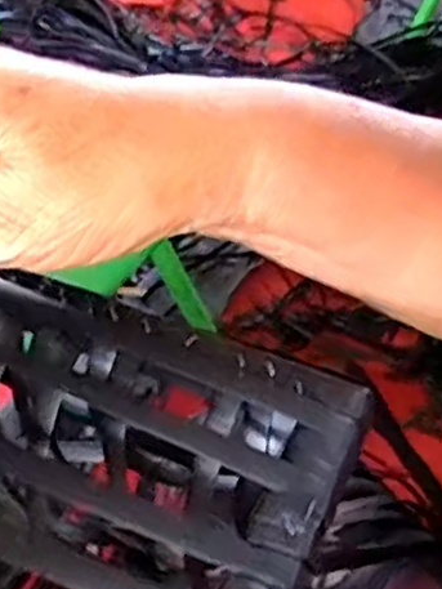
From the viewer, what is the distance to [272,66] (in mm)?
1384

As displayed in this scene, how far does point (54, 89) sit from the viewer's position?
0.745 ft

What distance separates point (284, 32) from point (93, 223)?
1280 millimetres

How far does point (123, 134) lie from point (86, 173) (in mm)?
15

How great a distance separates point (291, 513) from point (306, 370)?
1.87 inches

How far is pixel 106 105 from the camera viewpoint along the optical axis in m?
0.229

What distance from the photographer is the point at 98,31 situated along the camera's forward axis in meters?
1.368

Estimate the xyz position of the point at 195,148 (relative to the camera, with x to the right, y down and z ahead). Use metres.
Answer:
(-0.007, -0.040, 0.231)

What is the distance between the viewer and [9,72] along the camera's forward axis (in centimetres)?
22.7

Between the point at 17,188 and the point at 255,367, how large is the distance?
8.5 cm

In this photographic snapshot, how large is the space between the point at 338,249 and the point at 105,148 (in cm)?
8.9

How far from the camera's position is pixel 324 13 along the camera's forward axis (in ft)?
4.683

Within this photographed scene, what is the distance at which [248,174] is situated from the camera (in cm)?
23.9

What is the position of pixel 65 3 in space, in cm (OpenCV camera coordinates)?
(-25.5, -48.3, 141.9)

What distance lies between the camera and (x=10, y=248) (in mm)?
222

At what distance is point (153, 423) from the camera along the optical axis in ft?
0.779

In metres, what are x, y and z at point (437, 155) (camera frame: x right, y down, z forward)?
(0.071, -0.046, 0.268)
